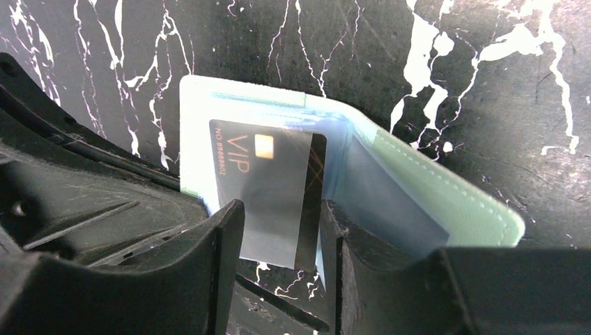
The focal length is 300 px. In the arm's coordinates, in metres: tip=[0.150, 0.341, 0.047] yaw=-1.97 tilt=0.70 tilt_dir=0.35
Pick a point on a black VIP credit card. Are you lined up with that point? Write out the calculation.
Black VIP credit card: at (267, 157)
Where the gripper would land if it went straight down: (280, 205)
Offset right in the picture ≈ -0.004 m
Offset up in the picture ≈ 0.025 m
Picture right, in the arm's axes = (cos(yaw), sin(yaw)) = (cos(-1.97), sin(-1.97)) = (-0.389, -0.921)
Picture up, in the arm's axes = (-sin(yaw), cos(yaw)) = (0.921, -0.389)
Move = offset right * picture right + offset up * picture up = -0.004 * (-0.389, -0.921) + 0.025 * (0.921, -0.389) = (0.025, -0.006) m
New position = tip + move = (0.150, 0.341) + (0.025, -0.006) = (0.175, 0.335) m
Distance to move = sqrt(0.025^2 + (-0.006)^2) = 0.026 m
Lined up (within 0.02 m)? 0.026 >= 0.02, so no
